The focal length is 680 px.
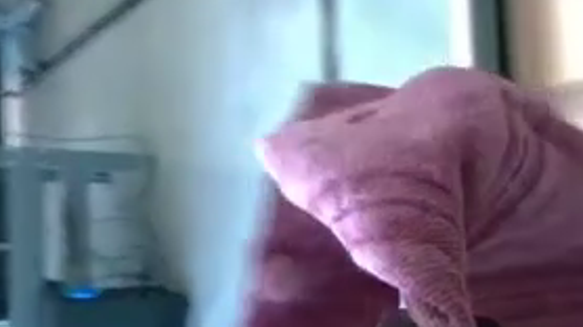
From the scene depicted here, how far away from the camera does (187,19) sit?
9.496 ft

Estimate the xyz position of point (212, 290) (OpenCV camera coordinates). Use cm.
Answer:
(-29.3, 48.8, 264.6)

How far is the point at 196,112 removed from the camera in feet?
9.222

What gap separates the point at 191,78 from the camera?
2855 millimetres

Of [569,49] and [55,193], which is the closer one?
[569,49]

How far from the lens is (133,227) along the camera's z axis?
130.43 inches

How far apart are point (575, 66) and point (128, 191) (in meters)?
3.096

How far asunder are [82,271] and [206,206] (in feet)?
2.743

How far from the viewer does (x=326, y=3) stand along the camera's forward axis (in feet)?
6.843

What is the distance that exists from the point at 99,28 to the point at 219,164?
1.513 m

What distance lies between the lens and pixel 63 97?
13.882 ft

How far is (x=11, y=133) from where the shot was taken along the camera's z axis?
4390mm

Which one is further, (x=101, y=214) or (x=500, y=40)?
(x=101, y=214)

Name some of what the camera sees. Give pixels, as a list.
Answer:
- red hat [567, 273]

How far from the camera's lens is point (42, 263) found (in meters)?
3.138

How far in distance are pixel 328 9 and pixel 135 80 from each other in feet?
4.938

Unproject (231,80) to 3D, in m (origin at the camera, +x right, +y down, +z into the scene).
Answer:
(-0.204, -0.294, 2.572)
